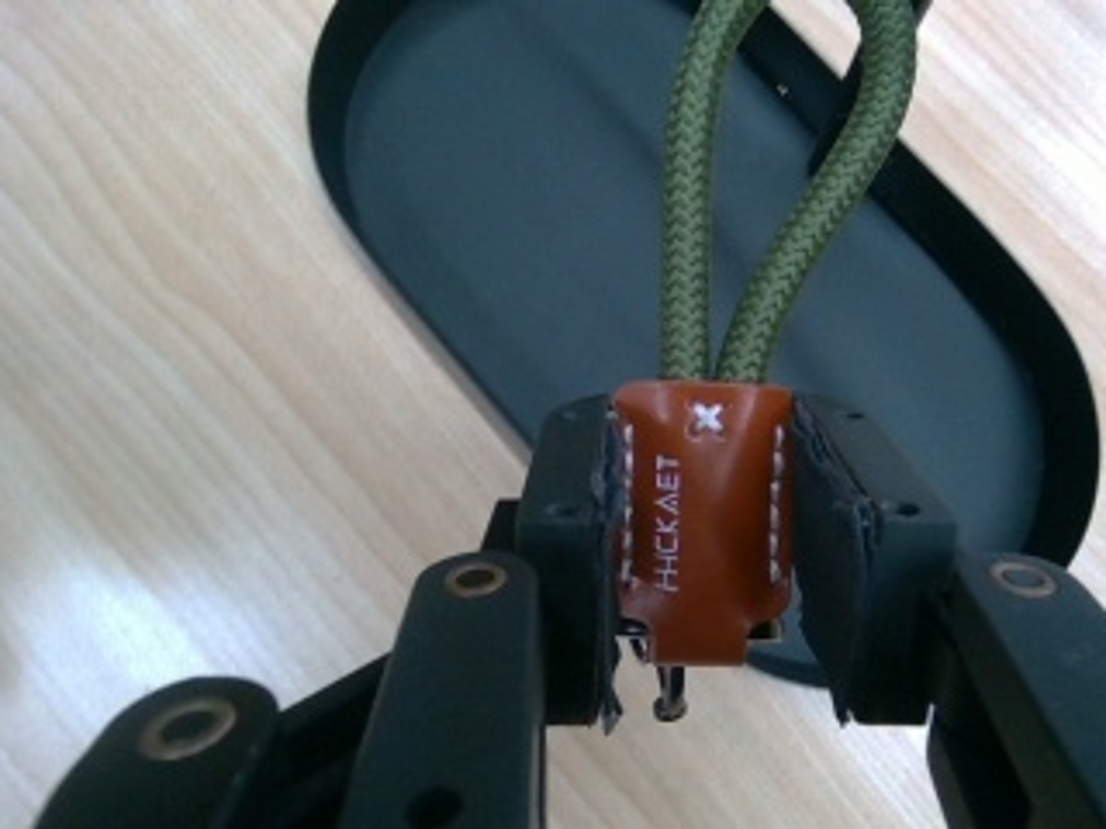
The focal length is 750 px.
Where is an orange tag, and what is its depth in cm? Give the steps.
Pixel: (703, 554)
Opposite edges: (701, 385), (701, 664)
Size in pixels = 664 - 385 = 279 px
True size ~ 3.3 cm
Depth = focal length * true size / size in pixels = 750 * 3.3 / 279 = 8.9 cm
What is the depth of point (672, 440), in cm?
8.8
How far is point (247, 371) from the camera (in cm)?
26.2
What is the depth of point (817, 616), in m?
0.084
